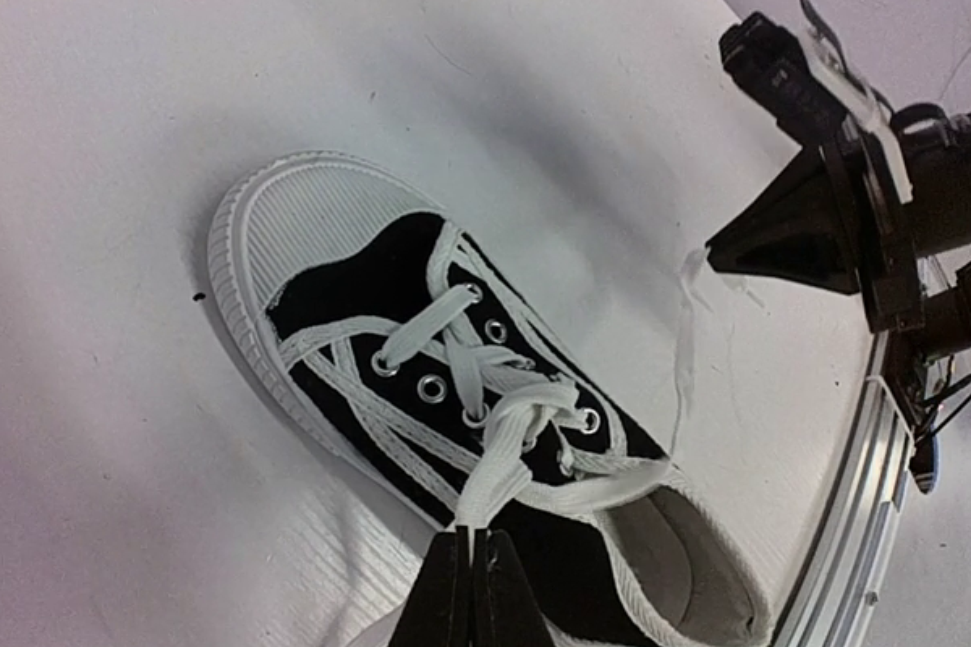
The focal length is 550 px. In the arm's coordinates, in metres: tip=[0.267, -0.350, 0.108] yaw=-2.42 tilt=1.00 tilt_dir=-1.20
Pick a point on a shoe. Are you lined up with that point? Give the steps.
Shoe: at (381, 327)
Where the gripper would land if lowered straight down: (340, 533)
Error right in the image ≈ -0.004 m
Error up in the image ≈ 0.062 m
Image right, in the arm's axes = (cos(yaw), sin(yaw)) = (cos(-2.42), sin(-2.42)) = (-0.751, -0.661)
Image up, in the arm's axes = (-sin(yaw), cos(yaw)) = (0.661, -0.751)
Move = error right × image right + error up × image up = -0.004 × (-0.751, -0.661) + 0.062 × (0.661, -0.751) = (0.044, -0.044) m
Goal = tip + move = (0.267, -0.350) + (0.044, -0.044) = (0.311, -0.394) m
Distance to move = √(0.044² + (-0.044)²) = 0.062 m
Lined up (within 0.02 m)? 0.062 ≥ 0.02, so no
